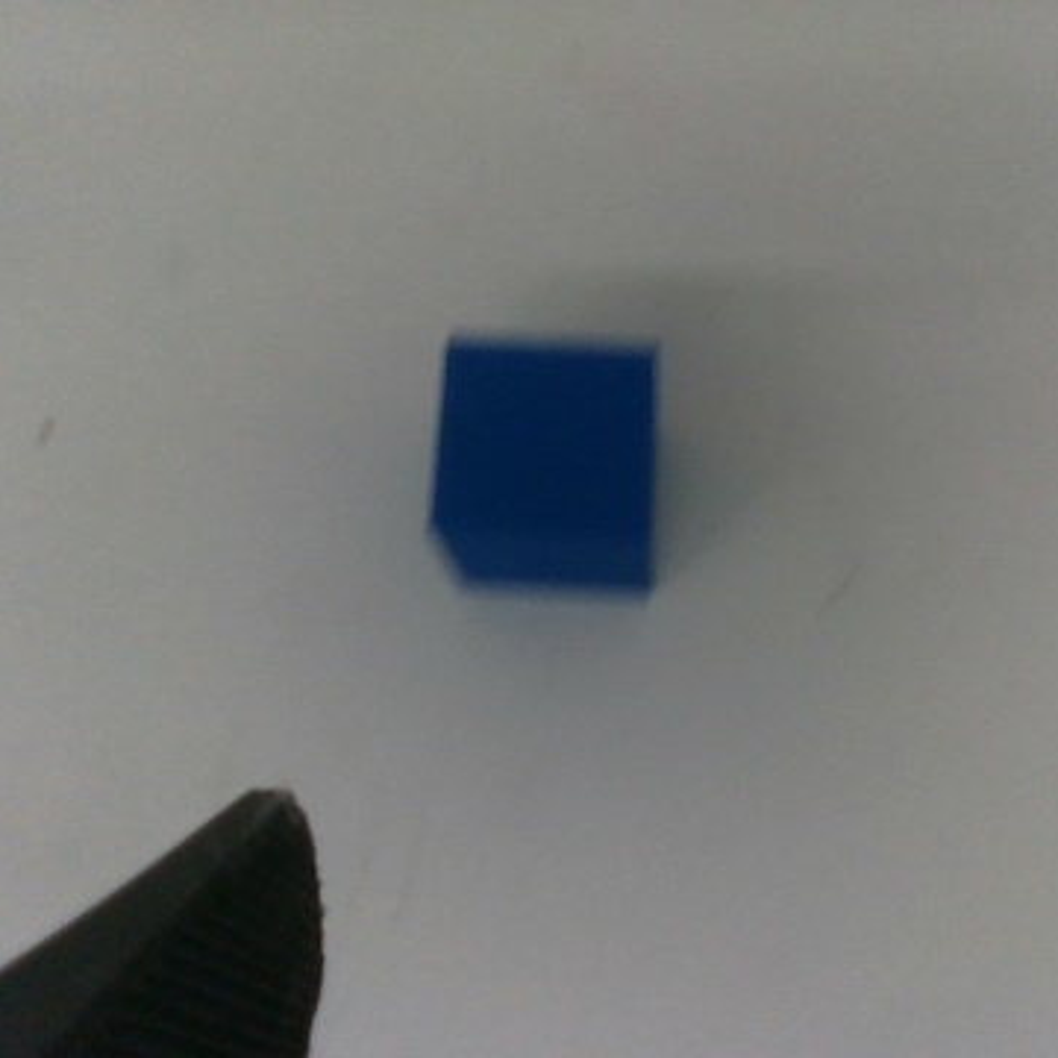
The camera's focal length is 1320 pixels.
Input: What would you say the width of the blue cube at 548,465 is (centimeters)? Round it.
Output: I'd put it at 5 cm.
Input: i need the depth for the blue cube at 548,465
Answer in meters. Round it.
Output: It's 0.30 m away.
